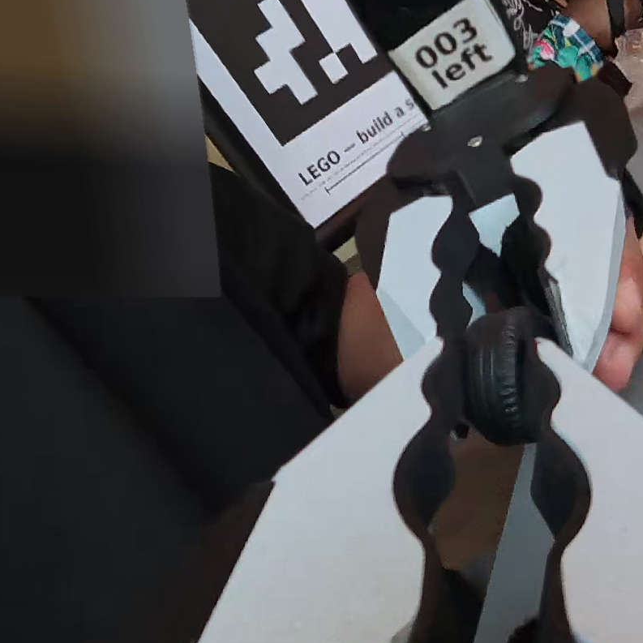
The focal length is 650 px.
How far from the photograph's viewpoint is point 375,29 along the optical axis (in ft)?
0.798

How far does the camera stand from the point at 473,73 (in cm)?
25.4

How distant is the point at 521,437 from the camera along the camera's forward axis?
13.9 cm

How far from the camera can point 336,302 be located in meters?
0.468

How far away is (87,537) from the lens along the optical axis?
0.889ft

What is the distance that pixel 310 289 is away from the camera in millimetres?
456
